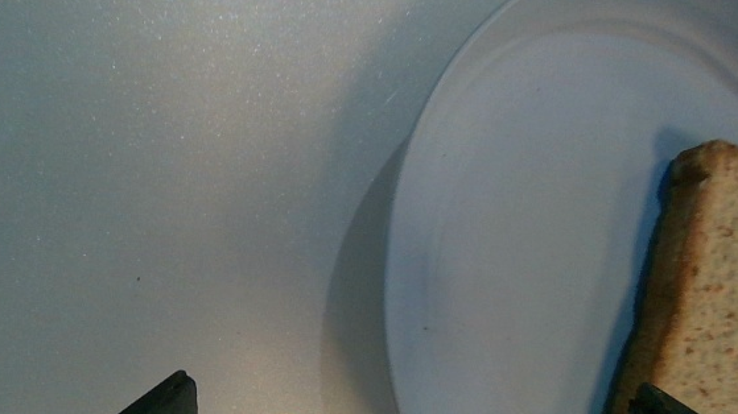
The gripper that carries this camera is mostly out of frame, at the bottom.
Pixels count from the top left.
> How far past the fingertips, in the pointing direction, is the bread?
The bread is 5.8 cm ahead.
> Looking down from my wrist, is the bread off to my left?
nope
